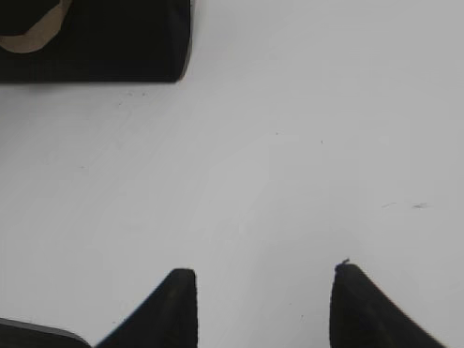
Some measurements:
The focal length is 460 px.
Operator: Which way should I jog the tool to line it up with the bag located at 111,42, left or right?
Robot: left
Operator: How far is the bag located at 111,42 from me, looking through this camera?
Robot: approximately 41.8 centimeters
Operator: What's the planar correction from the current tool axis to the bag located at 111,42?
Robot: left by 13.4 centimeters and up by 3.6 centimeters
